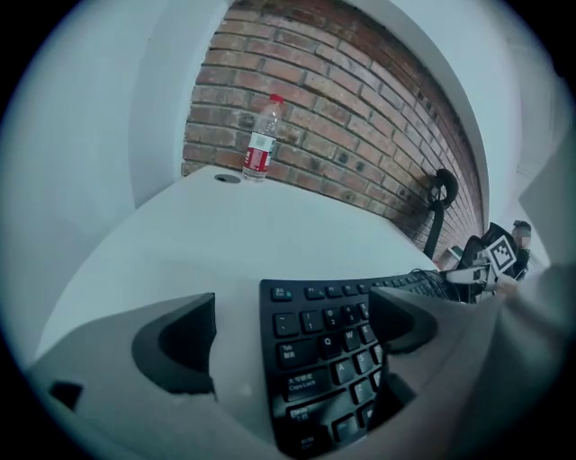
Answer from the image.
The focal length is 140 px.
[INFO] the point at (387,137) z-depth: 15.1 inches
[INFO] estimated depth of the point at (256,286): 4.7 inches
[INFO] camera depth of the point at (346,108): 12.7 inches
[INFO] the point at (378,191) range from camera: 20.0 inches
[INFO] the point at (281,256) distance from lens: 6.5 inches
[INFO] range to the point at (305,301): 4.0 inches
